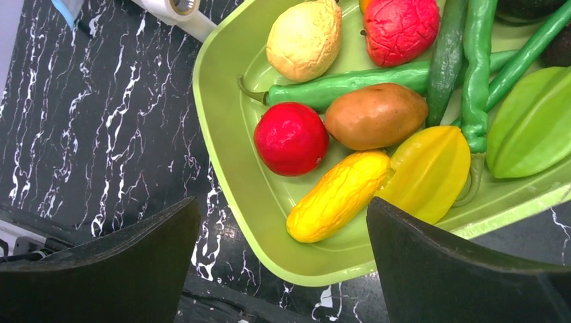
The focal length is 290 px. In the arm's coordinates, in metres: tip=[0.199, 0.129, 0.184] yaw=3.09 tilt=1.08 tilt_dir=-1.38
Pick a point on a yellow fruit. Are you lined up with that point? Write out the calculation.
Yellow fruit: pixel (304, 38)
Spot straight below the gripper: (339, 204)
Gap right in the image ≈ -0.023 m
Gap up in the image ≈ 0.157 m
Image right, in the arm's axes = (cos(yaw), sin(yaw)) = (cos(3.09), sin(3.09)) = (-0.999, 0.052)
Image up, in the arm's axes = (-sin(yaw), cos(yaw)) = (-0.052, -0.999)
Move = gap right × image right + gap up × image up = -0.023 × (-0.999, 0.052) + 0.157 × (-0.052, -0.999) = (0.015, -0.158) m
Goal = tip + move = (0.199, 0.129) + (0.015, -0.158) = (0.214, -0.029) m
Distance to move = √(0.015² + (-0.158)²) = 0.159 m
Lined up (within 0.02 m)? 0.159 ≥ 0.02, so no
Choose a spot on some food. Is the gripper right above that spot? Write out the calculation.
Food: pixel (290, 132)
Spot straight below the gripper: (339, 204)
Gap right in the image ≈ -0.037 m
Gap up in the image ≈ 0.065 m
Image right, in the arm's axes = (cos(yaw), sin(yaw)) = (cos(3.09), sin(3.09)) = (-0.999, 0.052)
Image up, in the arm's axes = (-sin(yaw), cos(yaw)) = (-0.052, -0.999)
Move = gap right × image right + gap up × image up = -0.037 × (-0.999, 0.052) + 0.065 × (-0.052, -0.999) = (0.034, -0.067) m
Goal = tip + move = (0.199, 0.129) + (0.034, -0.067) = (0.233, 0.062) m
Distance to move = √(0.034² + (-0.067)²) = 0.075 m
Lined up (within 0.02 m)? 0.075 ≥ 0.02, so no
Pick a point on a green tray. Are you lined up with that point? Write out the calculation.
Green tray: pixel (326, 262)
Spot straight below the gripper: (339, 204)
Gap right in the image ≈ -0.013 m
Gap up in the image ≈ -0.052 m
Image right, in the arm's axes = (cos(yaw), sin(yaw)) = (cos(3.09), sin(3.09)) = (-0.999, 0.052)
Image up, in the arm's axes = (-sin(yaw), cos(yaw)) = (-0.052, -0.999)
Move = gap right × image right + gap up × image up = -0.013 × (-0.999, 0.052) + (-0.052) × (-0.052, -0.999) = (0.016, 0.051) m
Goal = tip + move = (0.199, 0.129) + (0.016, 0.051) = (0.215, 0.180) m
Distance to move = √(0.016² + 0.051²) = 0.053 m
Lined up (within 0.02 m)? 0.053 ≥ 0.02, so no
